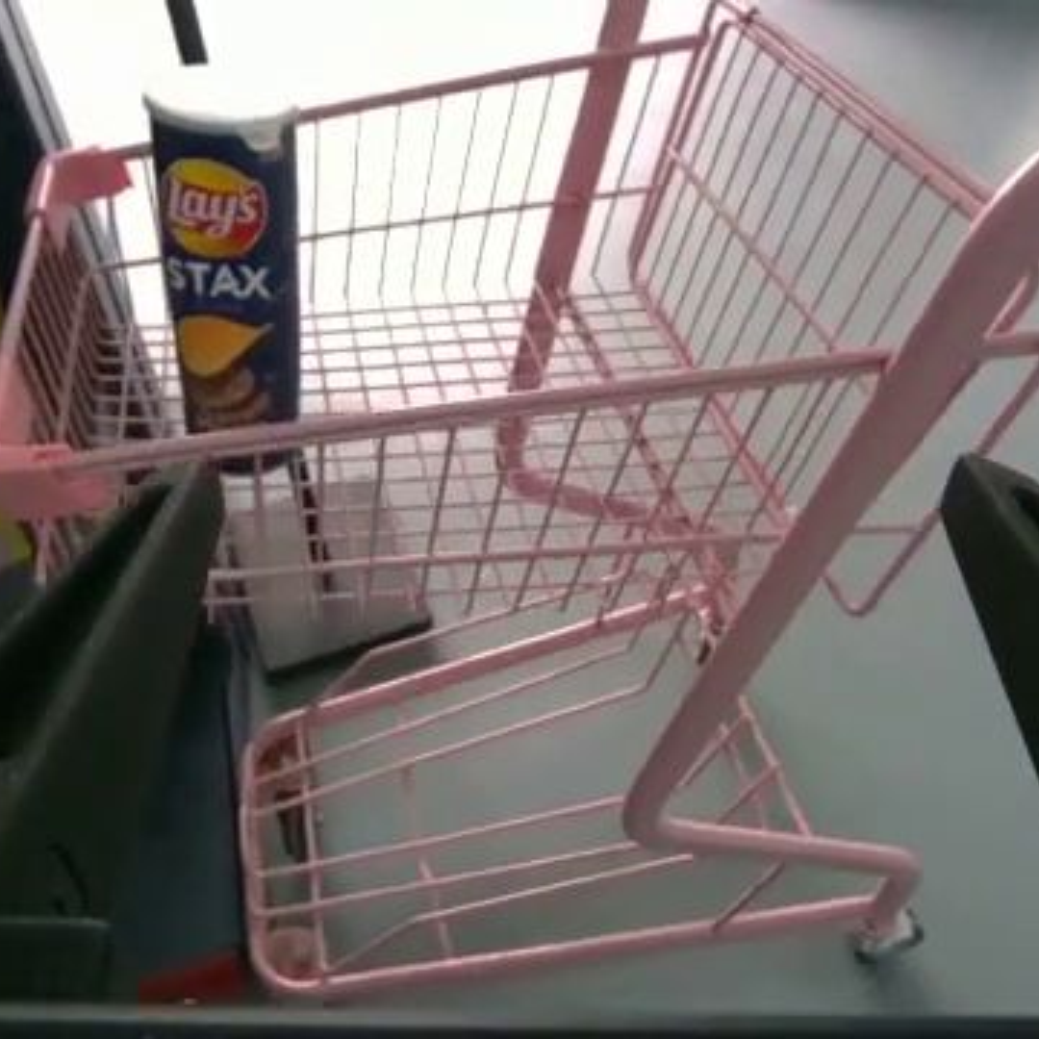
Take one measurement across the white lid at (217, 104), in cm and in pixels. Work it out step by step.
Actual size ≈ 6.5 cm
Edges: (145, 97), (297, 113)
Apparent size = √((297 - 145)² + (113 - 97)²) = 153 px
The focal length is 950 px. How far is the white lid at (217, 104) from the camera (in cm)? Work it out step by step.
Depth = focal length × actual size / apparent size = 950 × 6.5 / 153 = 40.4 cm
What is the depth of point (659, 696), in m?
1.133
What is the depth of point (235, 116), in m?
0.407
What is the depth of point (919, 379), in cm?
37.8
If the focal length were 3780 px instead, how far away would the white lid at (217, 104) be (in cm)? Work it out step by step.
Depth = focal length × actual size / apparent size = 3780 × 6.5 / 153 = 160.6 cm
